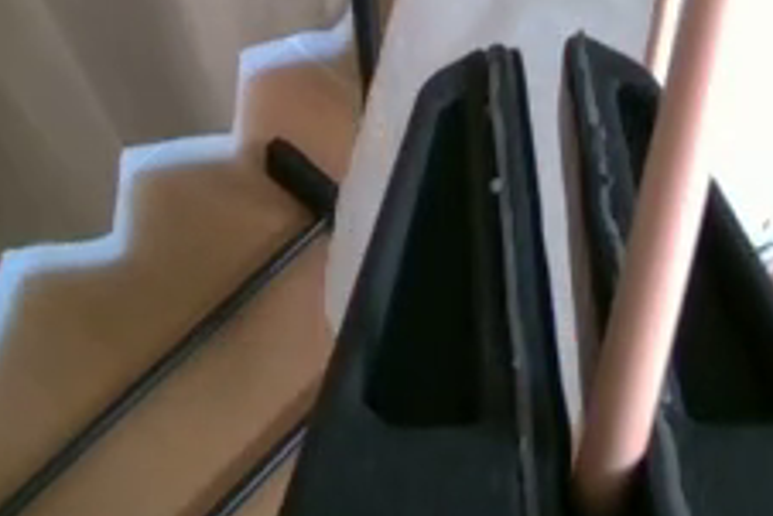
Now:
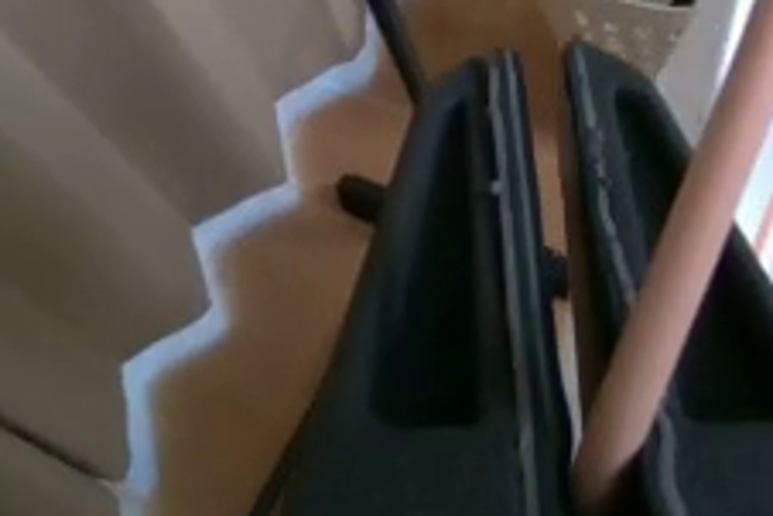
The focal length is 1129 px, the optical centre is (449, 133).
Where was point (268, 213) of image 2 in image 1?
[199, 156]
